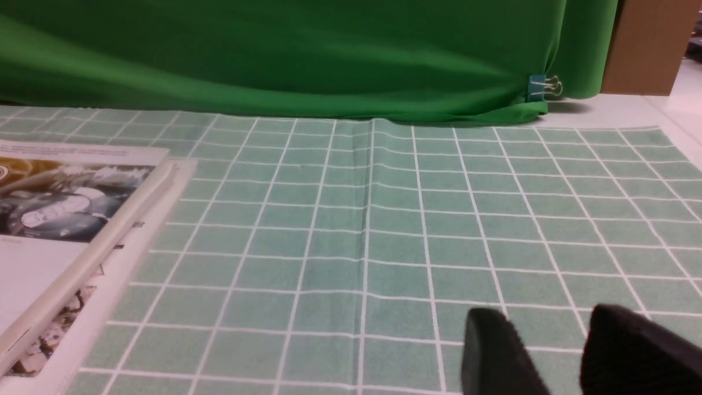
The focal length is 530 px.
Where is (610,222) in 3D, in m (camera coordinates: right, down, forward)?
(0.209, 0.020, 0.426)

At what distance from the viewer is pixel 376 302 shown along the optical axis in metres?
0.34

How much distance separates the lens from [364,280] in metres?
0.36

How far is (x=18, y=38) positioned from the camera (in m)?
0.59

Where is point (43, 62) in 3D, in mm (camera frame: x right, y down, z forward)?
(-342, -150, 596)

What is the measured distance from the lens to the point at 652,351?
0.316 ft

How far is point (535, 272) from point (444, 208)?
9.8cm

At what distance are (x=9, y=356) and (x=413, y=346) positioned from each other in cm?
21.6

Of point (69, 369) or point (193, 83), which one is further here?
point (193, 83)

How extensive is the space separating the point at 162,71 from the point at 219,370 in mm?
426

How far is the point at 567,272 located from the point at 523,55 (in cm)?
30.5

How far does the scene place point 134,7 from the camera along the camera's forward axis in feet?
1.89

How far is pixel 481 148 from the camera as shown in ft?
1.77

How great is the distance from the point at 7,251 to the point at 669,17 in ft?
2.28

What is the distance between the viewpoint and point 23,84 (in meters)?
0.61

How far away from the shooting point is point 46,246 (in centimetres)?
33.6

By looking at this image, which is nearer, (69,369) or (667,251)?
(69,369)

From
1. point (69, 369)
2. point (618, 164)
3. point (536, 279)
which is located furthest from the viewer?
point (618, 164)

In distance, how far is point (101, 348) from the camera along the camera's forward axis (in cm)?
30.0

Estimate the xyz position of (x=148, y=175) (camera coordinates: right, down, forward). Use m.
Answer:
(-0.161, -0.018, 0.422)

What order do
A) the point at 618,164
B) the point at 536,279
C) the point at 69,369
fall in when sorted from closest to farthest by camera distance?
the point at 69,369
the point at 536,279
the point at 618,164

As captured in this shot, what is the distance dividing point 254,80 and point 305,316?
1.199ft

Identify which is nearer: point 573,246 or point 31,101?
point 573,246
